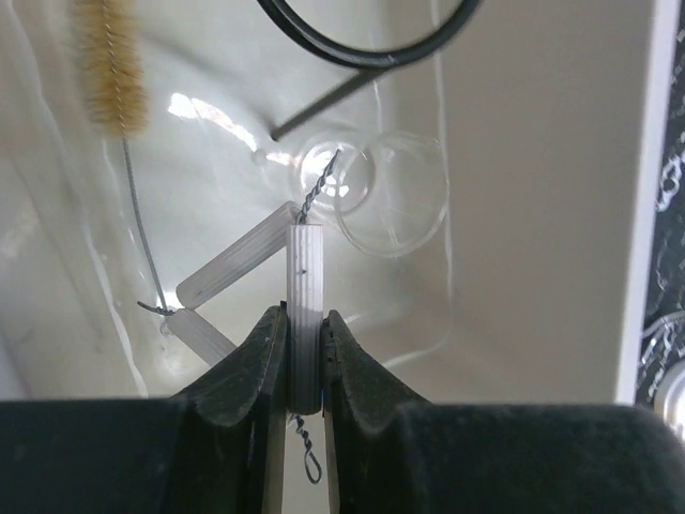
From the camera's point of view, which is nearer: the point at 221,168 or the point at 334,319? The point at 334,319
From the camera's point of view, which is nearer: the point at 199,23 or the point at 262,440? The point at 262,440
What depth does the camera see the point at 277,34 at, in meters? Approximately 0.235 metres
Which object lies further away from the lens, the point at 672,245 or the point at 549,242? The point at 672,245
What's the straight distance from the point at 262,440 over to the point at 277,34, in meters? Approximately 0.218 metres
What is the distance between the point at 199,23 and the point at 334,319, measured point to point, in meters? Approximately 0.172 metres
